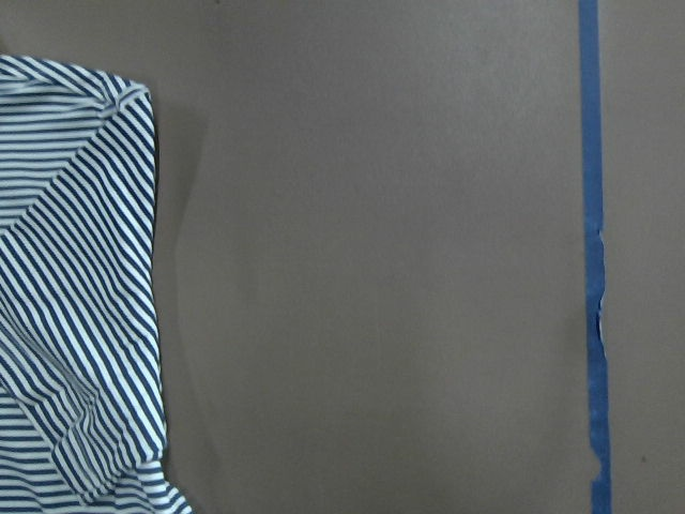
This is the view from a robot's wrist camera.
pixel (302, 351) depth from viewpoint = 28 centimeters
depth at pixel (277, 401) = 28 centimeters
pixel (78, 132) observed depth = 31 centimeters
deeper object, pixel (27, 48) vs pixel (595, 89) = pixel (27, 48)
